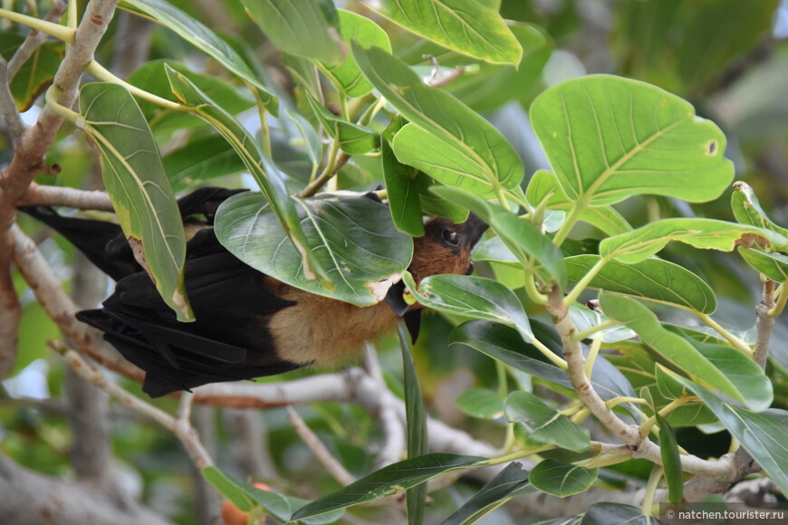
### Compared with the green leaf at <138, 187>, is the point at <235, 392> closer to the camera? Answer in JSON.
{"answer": false}

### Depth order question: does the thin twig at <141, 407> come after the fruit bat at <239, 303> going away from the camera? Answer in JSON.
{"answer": true}

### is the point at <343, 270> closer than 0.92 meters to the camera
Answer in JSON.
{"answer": true}

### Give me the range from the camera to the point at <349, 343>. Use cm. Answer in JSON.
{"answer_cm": 63.2}

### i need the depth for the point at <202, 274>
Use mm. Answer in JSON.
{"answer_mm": 592}

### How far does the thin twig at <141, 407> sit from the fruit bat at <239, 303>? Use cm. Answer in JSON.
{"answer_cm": 16.1}

